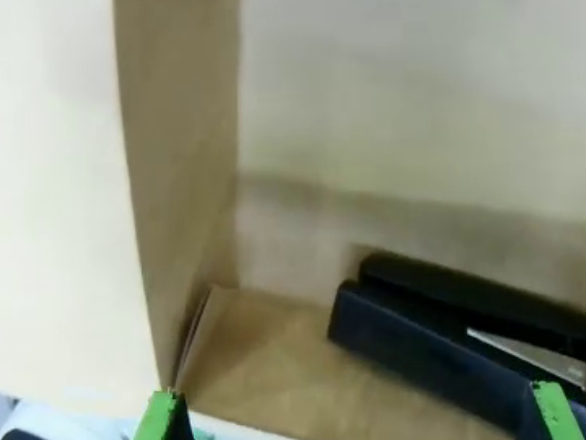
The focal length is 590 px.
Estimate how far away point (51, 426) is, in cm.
39.5
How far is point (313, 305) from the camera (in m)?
0.284
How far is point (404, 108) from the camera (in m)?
0.219
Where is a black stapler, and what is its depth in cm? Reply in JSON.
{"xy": [471, 339], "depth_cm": 23.5}
